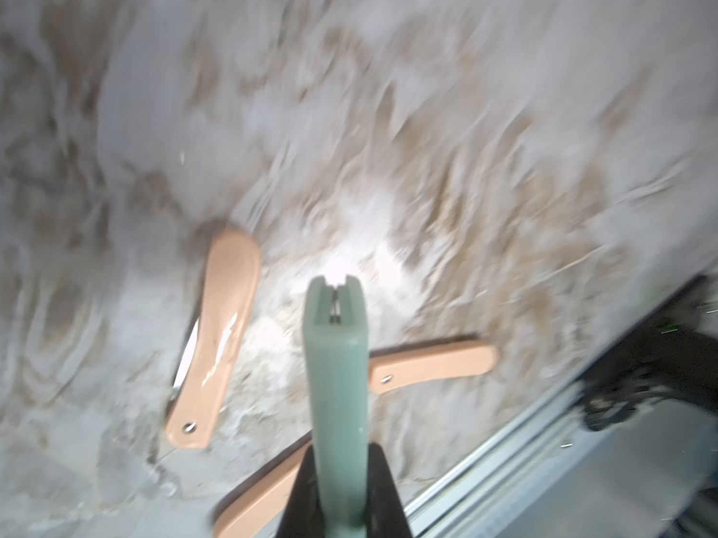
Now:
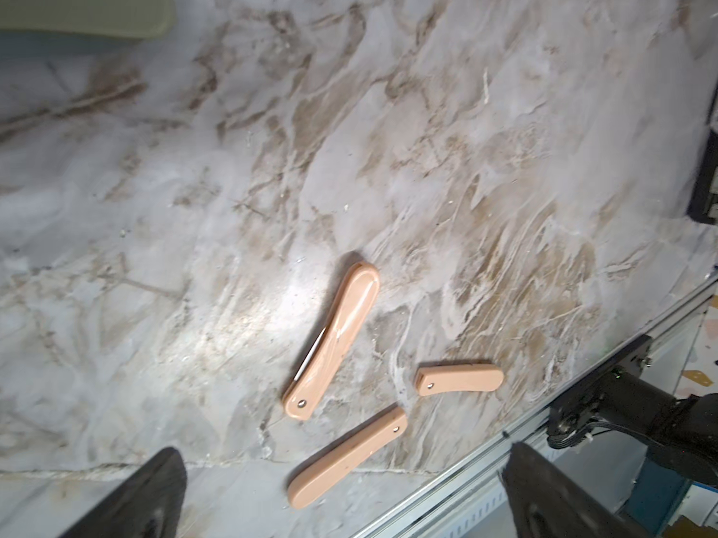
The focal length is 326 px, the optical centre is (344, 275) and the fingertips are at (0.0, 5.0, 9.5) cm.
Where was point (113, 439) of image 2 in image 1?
out of view
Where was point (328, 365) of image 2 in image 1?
[213, 376]
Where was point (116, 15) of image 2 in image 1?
out of view
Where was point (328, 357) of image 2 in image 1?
[208, 366]
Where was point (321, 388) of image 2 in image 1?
[213, 406]
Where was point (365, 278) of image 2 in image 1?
[235, 252]
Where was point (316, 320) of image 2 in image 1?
[185, 319]
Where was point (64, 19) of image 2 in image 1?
out of view
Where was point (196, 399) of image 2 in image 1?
[33, 441]
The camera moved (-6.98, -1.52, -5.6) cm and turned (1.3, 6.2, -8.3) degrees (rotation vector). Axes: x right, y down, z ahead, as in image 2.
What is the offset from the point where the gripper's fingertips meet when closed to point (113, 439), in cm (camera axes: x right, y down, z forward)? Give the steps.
Same point in image 1: out of view, so can't triangulate
Depth by eye: about 16.0 cm
Right of the camera: about -11.3 cm
Down from the camera: about 7.5 cm
Offset = (right, down, depth) - fingertips = (-11.3, 7.5, 16.0) - (0.0, 5.0, 9.5) = (-11.3, 2.5, 6.5) cm
Between the fingers? no
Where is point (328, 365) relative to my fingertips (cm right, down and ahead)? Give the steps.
Same point in image 1: (213, 376)
Lens distortion: small
With the camera's turn undone = (213, 376) rotated by (-1.3, -6.2, 8.3) degrees = (154, 366)
Shift in x = 154 - 328 = -174 px
Pixels from centre = 154 - 344 = -190 px
Depth = (focal length * move right - pixels from centre * move ahead) / shift = (326 * (-6.98) - (-190) * (-5.6)) / (-174) = (-2275.48 - 1064) / (-174) = -3339.48 / (-174) = 19.2 cm
Right of the camera: about -1.0 cm
Down from the camera: about 4.9 cm
Offset = (right, down, depth) - fingertips = (-1.0, 4.9, 19.2) - (0.0, 5.0, 9.5) = (-1.0, -0.1, 9.7) cm
Between the fingers? no
